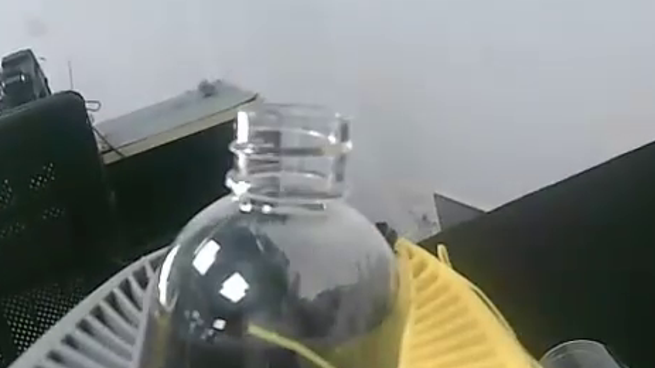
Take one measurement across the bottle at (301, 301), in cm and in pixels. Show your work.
True size ≈ 4.0 cm
Edges: (153, 300), (402, 302)
Size in pixels = √((402 - 153)² + (302 - 300)²) = 249 px
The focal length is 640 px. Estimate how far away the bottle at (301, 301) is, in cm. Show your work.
Distance = focal length · true size / size in pixels = 640 · 4.0 / 249 = 10.3 cm
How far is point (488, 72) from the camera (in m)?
1.007
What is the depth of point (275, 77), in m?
1.549
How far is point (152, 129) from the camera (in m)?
1.452
